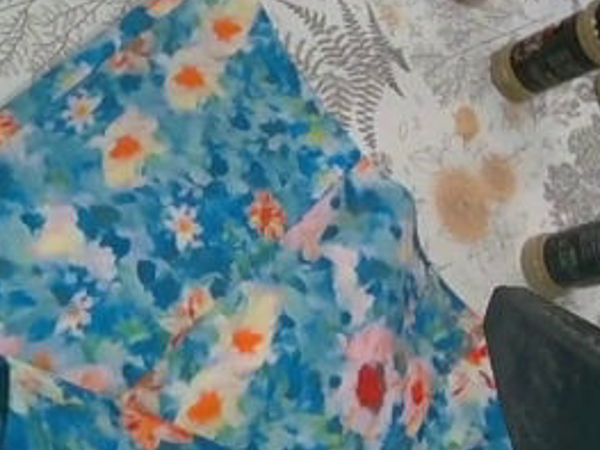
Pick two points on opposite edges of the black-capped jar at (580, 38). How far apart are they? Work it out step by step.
Real size ≈ 3.5 cm
Edge pixels: (570, 16), (596, 70)
Apparent size = √((596 - 570)² + (70 - 16)²) = 60 px
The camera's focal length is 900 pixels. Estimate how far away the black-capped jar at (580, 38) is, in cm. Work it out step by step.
Distance from the camera = focal length × real size / apparent size = 900 × 3.5 / 60 = 52.5 cm
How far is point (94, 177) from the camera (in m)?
0.390
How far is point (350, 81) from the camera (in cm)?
50.4
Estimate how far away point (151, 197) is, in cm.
40.4
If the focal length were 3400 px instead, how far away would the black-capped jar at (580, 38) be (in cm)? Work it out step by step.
Distance from the camera = focal length × real size / apparent size = 3400 × 3.5 / 60 = 198.3 cm
